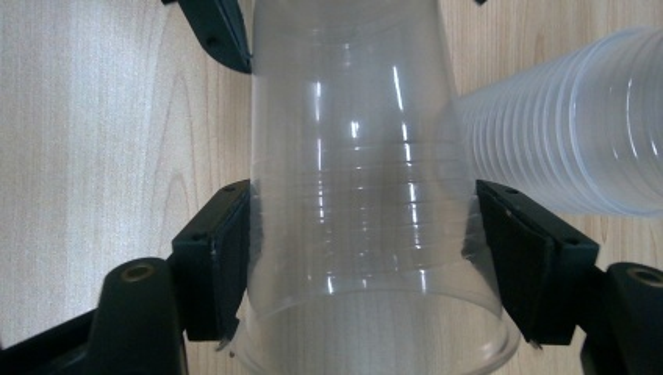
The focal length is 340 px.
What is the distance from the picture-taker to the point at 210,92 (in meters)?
0.170

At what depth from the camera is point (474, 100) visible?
0.174 metres

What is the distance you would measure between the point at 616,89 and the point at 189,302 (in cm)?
13.7

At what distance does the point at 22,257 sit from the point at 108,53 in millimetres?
98

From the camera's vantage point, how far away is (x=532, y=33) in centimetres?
22.6

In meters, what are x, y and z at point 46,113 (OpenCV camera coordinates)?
(-0.127, -0.033, 0.150)

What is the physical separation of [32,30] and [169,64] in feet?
0.185

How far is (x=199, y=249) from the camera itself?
0.061 metres

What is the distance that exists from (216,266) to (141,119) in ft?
0.425

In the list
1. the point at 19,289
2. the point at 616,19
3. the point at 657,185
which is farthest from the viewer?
the point at 616,19

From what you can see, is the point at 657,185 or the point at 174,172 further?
the point at 174,172

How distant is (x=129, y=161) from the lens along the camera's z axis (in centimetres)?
15.9

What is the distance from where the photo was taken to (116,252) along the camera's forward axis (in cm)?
15.7

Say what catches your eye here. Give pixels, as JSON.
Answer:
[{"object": "clear plastic cup", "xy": [368, 194]}]

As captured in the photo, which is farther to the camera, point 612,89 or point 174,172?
point 174,172

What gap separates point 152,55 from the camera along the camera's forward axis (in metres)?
0.162

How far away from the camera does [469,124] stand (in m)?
0.169

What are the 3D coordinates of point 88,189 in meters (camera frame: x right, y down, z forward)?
(-0.111, 0.001, 0.154)
